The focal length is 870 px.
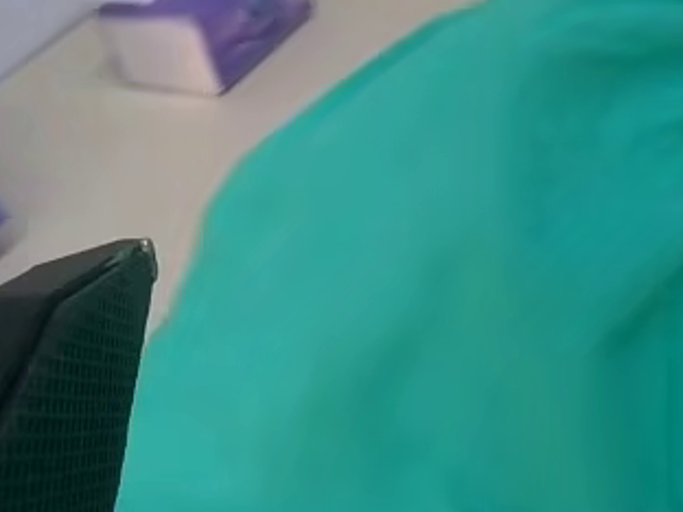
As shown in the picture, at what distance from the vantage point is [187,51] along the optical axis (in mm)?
548

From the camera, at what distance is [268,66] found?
1.884 feet

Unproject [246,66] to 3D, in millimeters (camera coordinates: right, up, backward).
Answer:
(-63, 126, -568)

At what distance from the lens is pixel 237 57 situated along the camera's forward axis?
561 millimetres

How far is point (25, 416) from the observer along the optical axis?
71 millimetres

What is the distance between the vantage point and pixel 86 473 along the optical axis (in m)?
0.083

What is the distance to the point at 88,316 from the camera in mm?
86

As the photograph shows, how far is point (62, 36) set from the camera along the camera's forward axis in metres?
0.689

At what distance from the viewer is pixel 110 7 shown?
0.565 metres

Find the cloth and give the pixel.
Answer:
(552, 318)
